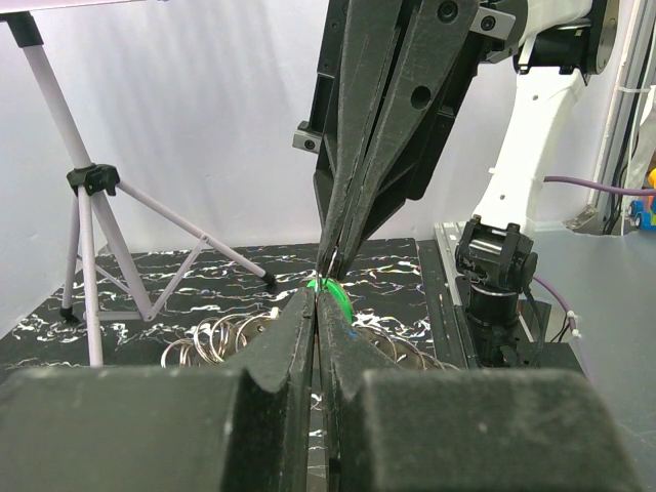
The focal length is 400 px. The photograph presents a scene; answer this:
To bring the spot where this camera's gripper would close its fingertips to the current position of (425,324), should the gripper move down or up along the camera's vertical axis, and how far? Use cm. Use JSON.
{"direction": "down", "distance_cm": 8.9}

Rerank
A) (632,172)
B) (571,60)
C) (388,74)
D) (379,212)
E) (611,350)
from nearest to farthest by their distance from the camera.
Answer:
1. (388,74)
2. (379,212)
3. (571,60)
4. (611,350)
5. (632,172)

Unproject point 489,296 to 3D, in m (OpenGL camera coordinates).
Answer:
(0.217, -0.061, -0.514)

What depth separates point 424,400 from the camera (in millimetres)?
34

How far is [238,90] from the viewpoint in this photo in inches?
27.59

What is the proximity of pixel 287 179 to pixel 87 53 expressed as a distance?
41.2 cm

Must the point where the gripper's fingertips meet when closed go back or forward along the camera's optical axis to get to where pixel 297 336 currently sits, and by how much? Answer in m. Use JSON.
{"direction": "back", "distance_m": 0.052}

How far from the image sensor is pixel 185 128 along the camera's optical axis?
2.459 ft

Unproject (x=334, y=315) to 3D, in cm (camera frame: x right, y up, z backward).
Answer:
(0.4, -1.9, -11.3)

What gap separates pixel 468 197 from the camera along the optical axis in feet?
2.562

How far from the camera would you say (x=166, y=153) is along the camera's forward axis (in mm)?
780

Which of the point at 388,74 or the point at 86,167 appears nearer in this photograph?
the point at 388,74

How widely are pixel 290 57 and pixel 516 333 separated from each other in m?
0.546

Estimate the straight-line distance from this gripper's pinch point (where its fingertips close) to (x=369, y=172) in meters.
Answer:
0.054

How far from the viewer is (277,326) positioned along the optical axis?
10.3 centimetres

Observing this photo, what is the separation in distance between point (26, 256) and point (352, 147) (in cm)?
79.9

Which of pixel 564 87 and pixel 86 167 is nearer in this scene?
pixel 564 87

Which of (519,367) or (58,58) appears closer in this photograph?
(519,367)

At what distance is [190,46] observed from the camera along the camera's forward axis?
2.201 ft

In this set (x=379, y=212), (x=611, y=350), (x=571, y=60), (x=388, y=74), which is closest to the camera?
(x=388, y=74)

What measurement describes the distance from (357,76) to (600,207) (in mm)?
756

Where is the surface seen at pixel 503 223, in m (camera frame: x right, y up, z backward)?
(0.216, 0.030, -0.470)

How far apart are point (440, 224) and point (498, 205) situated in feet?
1.103

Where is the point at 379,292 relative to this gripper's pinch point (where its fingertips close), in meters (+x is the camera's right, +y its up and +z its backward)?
(0.098, -0.052, -0.501)

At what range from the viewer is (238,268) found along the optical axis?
773 mm

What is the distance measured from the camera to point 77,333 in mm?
653

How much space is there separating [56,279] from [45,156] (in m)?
0.243
